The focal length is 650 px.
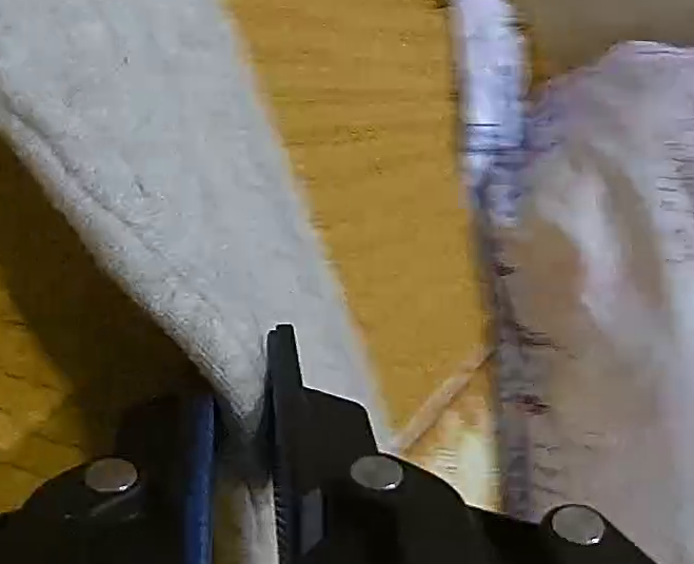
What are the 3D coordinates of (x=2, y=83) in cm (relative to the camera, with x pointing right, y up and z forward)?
(-5.6, 3.1, 9.2)

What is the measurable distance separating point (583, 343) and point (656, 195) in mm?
78

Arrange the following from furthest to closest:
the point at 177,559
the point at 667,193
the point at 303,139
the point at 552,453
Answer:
1. the point at 552,453
2. the point at 667,193
3. the point at 303,139
4. the point at 177,559

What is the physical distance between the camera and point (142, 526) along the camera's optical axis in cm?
7.6

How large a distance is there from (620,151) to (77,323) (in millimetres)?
269

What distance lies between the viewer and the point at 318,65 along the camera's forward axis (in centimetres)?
21.9

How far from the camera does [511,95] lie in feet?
1.059

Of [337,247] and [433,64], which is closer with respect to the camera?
[337,247]

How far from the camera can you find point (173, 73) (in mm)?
131

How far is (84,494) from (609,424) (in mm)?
268

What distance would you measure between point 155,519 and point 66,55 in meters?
0.081

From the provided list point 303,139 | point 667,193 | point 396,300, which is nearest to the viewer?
point 303,139

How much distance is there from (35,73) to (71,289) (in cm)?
4.4

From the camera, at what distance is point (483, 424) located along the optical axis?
12.68 inches

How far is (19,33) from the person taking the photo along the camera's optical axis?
0.316 ft

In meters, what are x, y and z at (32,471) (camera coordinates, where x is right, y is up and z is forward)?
(-0.058, -0.038, 0.110)

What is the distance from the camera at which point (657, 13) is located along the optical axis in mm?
351

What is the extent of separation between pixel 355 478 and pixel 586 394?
0.242 m

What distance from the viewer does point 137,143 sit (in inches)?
4.53

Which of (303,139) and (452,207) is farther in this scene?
(452,207)

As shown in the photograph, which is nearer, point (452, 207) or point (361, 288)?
point (361, 288)

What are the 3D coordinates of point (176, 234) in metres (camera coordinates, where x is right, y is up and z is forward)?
(-0.031, 0.009, 0.117)

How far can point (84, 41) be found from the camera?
0.109 metres
